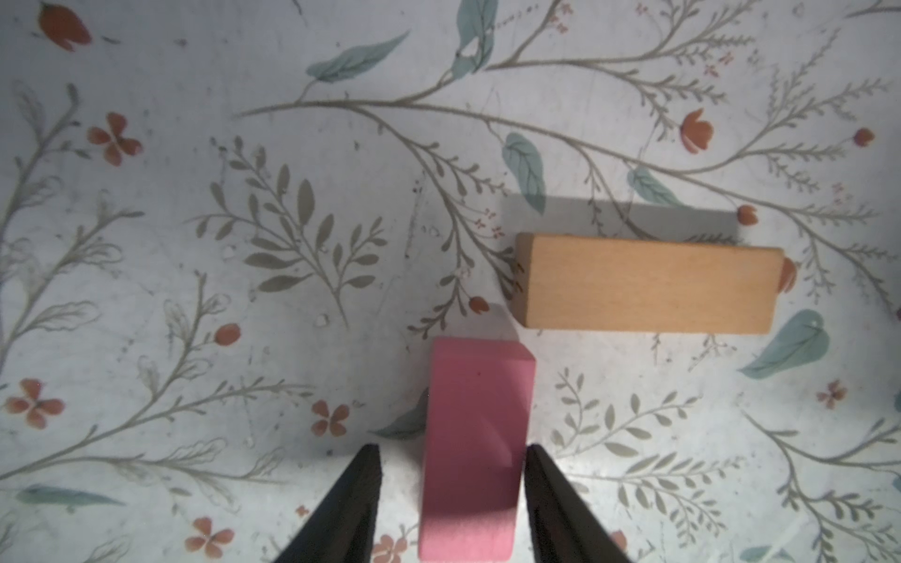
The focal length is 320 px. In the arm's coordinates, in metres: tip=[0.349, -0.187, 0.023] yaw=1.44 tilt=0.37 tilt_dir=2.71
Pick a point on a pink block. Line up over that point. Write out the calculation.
Pink block: at (475, 414)
Where the gripper would land: (450, 459)
Error right in the image ≈ 0.006 m
Error up in the image ≈ 0.018 m
Image right, in the arm's axes = (cos(yaw), sin(yaw)) = (cos(1.44), sin(1.44)) = (0.130, 0.991)
Image up, in the arm's axes = (-sin(yaw), cos(yaw)) = (-0.991, 0.130)
Move = error right * image right + error up * image up = 0.006 * (0.130, 0.991) + 0.018 * (-0.991, 0.130) = (-0.017, 0.008) m
Target = tip + move = (0.349, -0.187) + (-0.017, 0.008) = (0.332, -0.179) m
Length of the move = sqrt((-0.017)^2 + 0.008^2) = 0.019 m
Lined up before the move (within 0.02 m)? 0.019 < 0.02, so yes
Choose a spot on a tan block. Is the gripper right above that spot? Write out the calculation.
Tan block: at (649, 285)
Where the gripper would land: (450, 459)
Error right in the image ≈ 0.055 m
Error up in the image ≈ 0.051 m
Image right, in the arm's axes = (cos(yaw), sin(yaw)) = (cos(1.44), sin(1.44)) = (0.130, 0.991)
Image up, in the arm's axes = (-sin(yaw), cos(yaw)) = (-0.991, 0.130)
Move = error right * image right + error up * image up = 0.055 * (0.130, 0.991) + 0.051 * (-0.991, 0.130) = (-0.043, 0.061) m
Target = tip + move = (0.349, -0.187) + (-0.043, 0.061) = (0.306, -0.126) m
Length of the move = sqrt((-0.043)^2 + 0.061^2) = 0.075 m
Lined up (within 0.02 m)? 0.075 >= 0.02, so no
